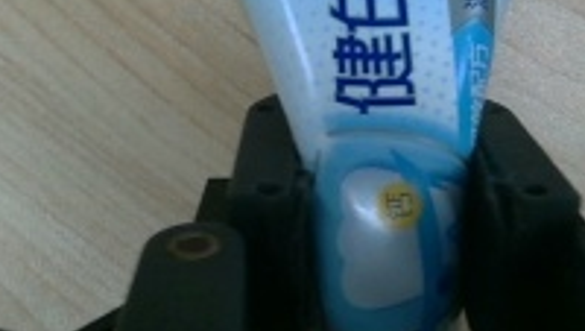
Which of these is closer to the viewer: pixel (179, 270) or pixel (10, 115)?

pixel (179, 270)

Is pixel (571, 121) nearer the camera than pixel (378, 60), or is it the reverse?

pixel (378, 60)

how far apart pixel (200, 24) and pixel (39, 317)
In m, please.

~0.065 metres

Please estimate how far pixel (583, 153) lies from pixel (378, 60). In m, please.

~0.059 metres

Give me the range from the camera to pixel (200, 24). In m, please.

~0.116 metres

Next, the distance between pixel (10, 115) and pixel (179, 270). In m, please.

~0.071 metres

